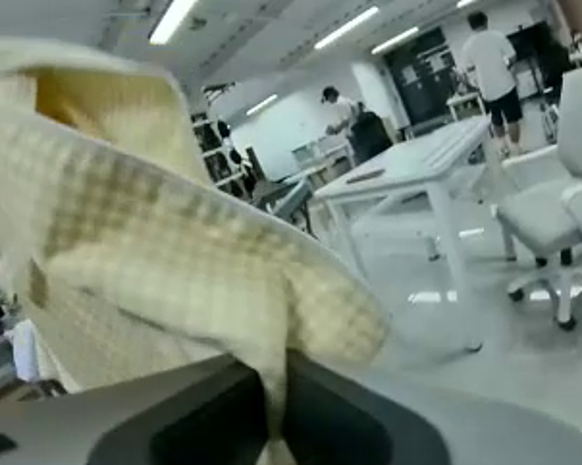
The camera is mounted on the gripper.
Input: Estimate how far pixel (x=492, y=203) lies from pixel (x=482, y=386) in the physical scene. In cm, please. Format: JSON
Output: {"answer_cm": 176.8}
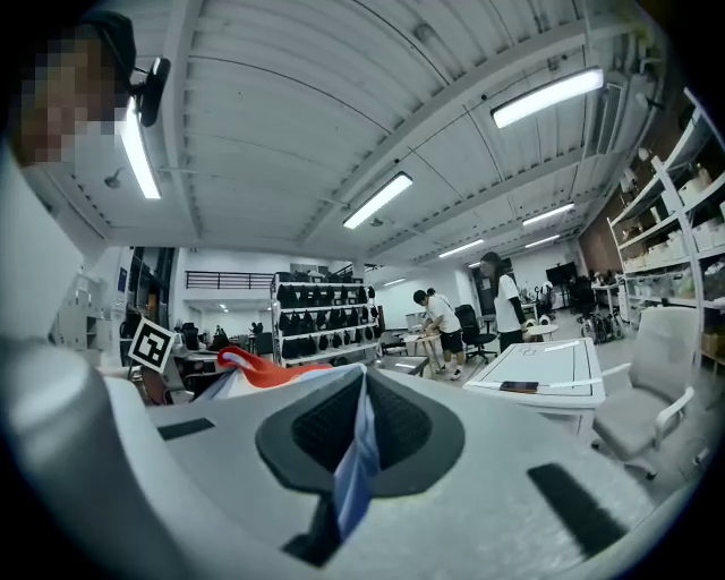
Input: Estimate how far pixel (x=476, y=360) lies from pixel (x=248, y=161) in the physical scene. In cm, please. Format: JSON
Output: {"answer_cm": 463.7}
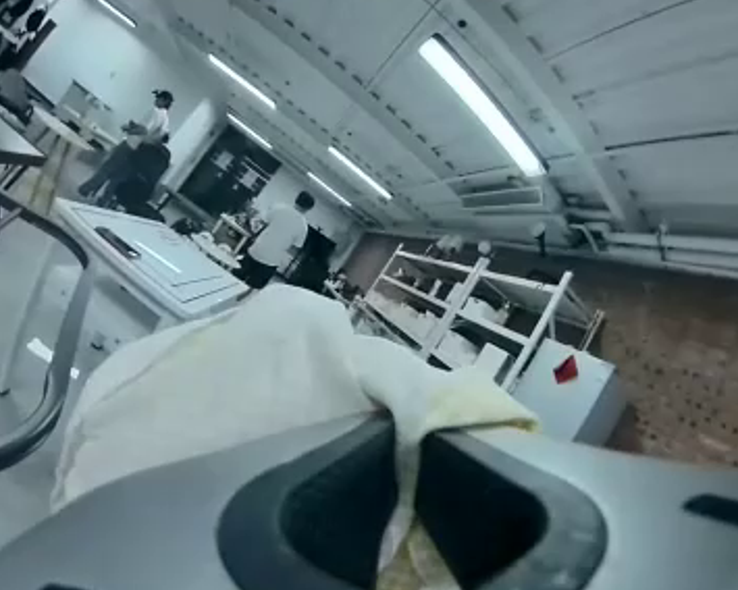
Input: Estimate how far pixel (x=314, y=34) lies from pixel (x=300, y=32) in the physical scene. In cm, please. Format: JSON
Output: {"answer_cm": 23.9}
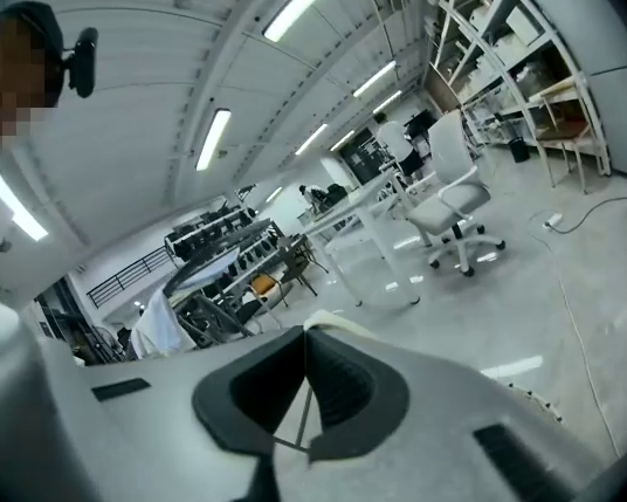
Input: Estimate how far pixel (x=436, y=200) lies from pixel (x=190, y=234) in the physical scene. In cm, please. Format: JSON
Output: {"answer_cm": 359.6}
